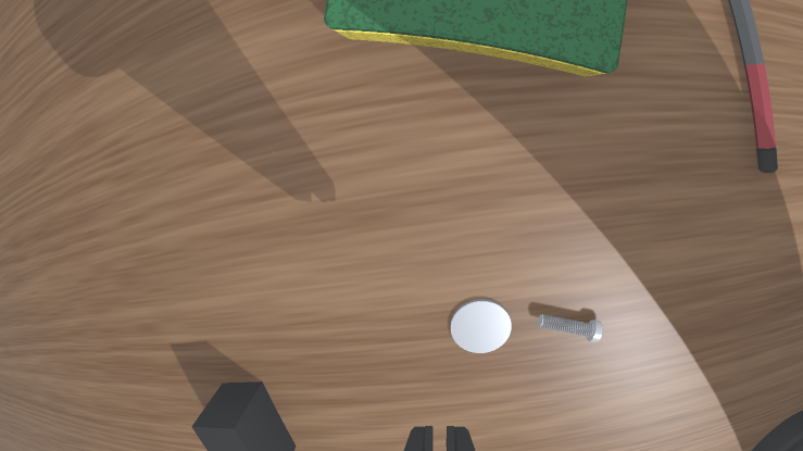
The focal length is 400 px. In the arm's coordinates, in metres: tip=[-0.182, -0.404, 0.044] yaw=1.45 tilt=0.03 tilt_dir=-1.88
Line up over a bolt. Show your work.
Bolt: at (573, 326)
Going straight down, the gripper lands at: (445, 309)
Error right in the image ≈ 0.054 m
Error up in the image ≈ -0.004 m
Image right, in the arm's axes = (cos(yaw), sin(yaw)) = (cos(1.45), sin(1.45)) = (0.121, 0.993)
Image up, in the arm's axes = (-sin(yaw), cos(yaw)) = (-0.993, 0.121)
Move = error right · image right + error up · image up = 0.054 · (0.121, 0.993) + (-0.004) · (-0.993, 0.121) = (0.011, 0.053) m
Target = tip + move = (-0.182, -0.404) + (0.011, 0.053) = (-0.171, -0.351) m
Distance to move = √(0.011² + 0.053²) = 0.054 m
Lined up to begin with (within 0.02 m)? 0.054 ≥ 0.02, so no
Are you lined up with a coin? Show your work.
Coin: at (480, 326)
Going straight down, the gripper lands at: (445, 309)
Error right in the image ≈ 0.015 m
Error up in the image ≈ -0.006 m
Image right, in the arm's axes = (cos(yaw), sin(yaw)) = (cos(1.45), sin(1.45)) = (0.121, 0.993)
Image up, in the arm's axes = (-sin(yaw), cos(yaw)) = (-0.993, 0.121)
Move = error right · image right + error up · image up = 0.015 · (0.121, 0.993) + (-0.006) · (-0.993, 0.121) = (0.008, 0.014) m
Target = tip + move = (-0.182, -0.404) + (0.008, 0.014) = (-0.174, -0.390) m
Distance to move = √(0.008² + 0.014²) = 0.016 m
Lined up (within 0.02 m)? 0.016 < 0.02, so yes
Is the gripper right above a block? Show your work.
Block: at (246, 437)
Going straight down, the gripper lands at: (445, 309)
Error right in the image ≈ -0.091 m
Error up in the image ≈ -0.054 m
Image right, in the arm's axes = (cos(yaw), sin(yaw)) = (cos(1.45), sin(1.45)) = (0.121, 0.993)
Image up, in the arm's axes = (-sin(yaw), cos(yaw)) = (-0.993, 0.121)
Move = error right · image right + error up · image up = -0.091 · (0.121, 0.993) + (-0.054) · (-0.993, 0.121) = (0.043, -0.097) m
Target = tip + move = (-0.182, -0.404) + (0.043, -0.097) = (-0.139, -0.501) m
Distance to move = √(0.043² + (-0.097)²) = 0.106 m
Lined up (within 0.02 m)? 0.106 ≥ 0.02, so no
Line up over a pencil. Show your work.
Pencil: at (756, 85)
Going straight down, the gripper lands at: (445, 309)
Error right in the image ≈ 0.127 m
Error up in the image ≈ 0.104 m
Image right, in the arm's axes = (cos(yaw), sin(yaw)) = (cos(1.45), sin(1.45)) = (0.121, 0.993)
Image up, in the arm's axes = (-sin(yaw), cos(yaw)) = (-0.993, 0.121)
Move = error right · image right + error up · image up = 0.127 · (0.121, 0.993) + 0.104 · (-0.993, 0.121) = (-0.088, 0.139) m
Target = tip + move = (-0.182, -0.404) + (-0.088, 0.139) = (-0.270, -0.265) m
Distance to move = √((-0.088)² + 0.139²) = 0.165 m
Lined up to begin with (within 0.02 m)? 0.165 ≥ 0.02, so no
